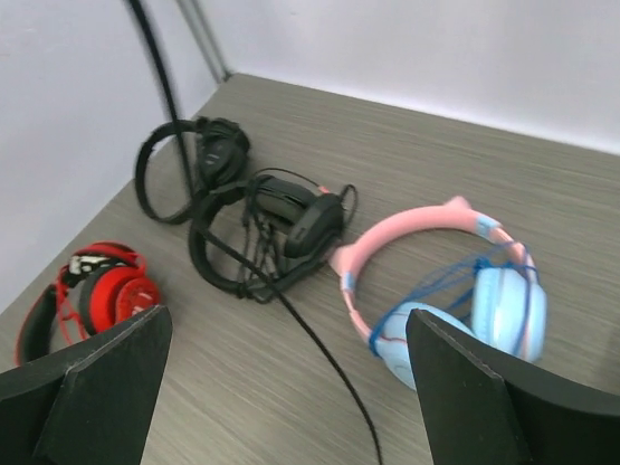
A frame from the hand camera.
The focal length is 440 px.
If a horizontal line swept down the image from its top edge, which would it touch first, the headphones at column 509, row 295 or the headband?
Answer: the headband
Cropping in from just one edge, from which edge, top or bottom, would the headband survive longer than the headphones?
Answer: bottom
